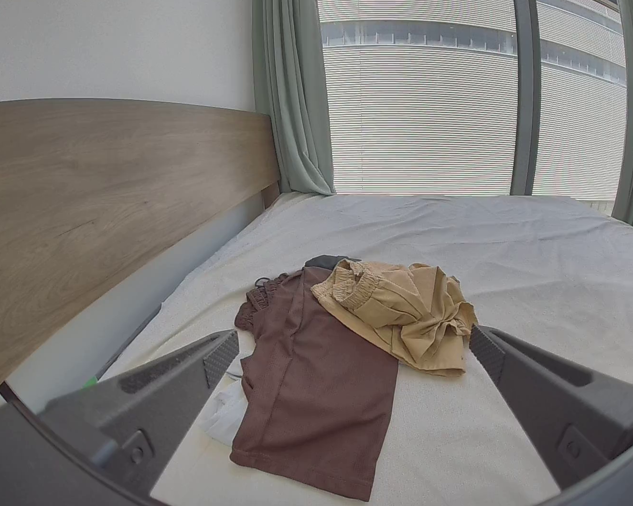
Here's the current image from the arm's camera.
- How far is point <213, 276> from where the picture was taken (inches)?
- About 27 inches.
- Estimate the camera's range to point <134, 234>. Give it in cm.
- I'd estimate 52 centimetres.
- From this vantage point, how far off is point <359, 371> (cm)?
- Somewhere near 37 centimetres.
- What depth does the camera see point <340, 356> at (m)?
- It's about 0.39 metres away.
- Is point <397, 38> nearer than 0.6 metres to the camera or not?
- no
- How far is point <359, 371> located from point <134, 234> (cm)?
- My estimate is 56 centimetres.
